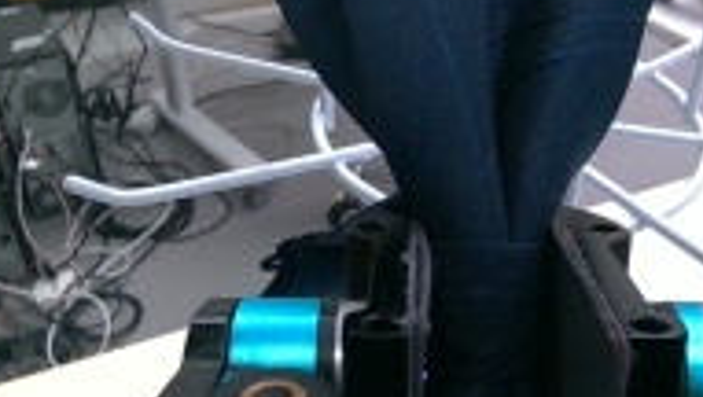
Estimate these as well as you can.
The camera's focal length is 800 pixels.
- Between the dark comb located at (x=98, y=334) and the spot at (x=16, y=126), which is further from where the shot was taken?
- I don't see a dark comb.
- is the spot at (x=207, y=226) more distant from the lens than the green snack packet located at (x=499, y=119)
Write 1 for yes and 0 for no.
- I can't answer that: there isn't a green snack packet in the photo.
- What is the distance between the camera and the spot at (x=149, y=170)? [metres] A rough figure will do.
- Approximately 1.8 metres.
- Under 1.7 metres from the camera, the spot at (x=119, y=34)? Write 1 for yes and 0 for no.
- 0
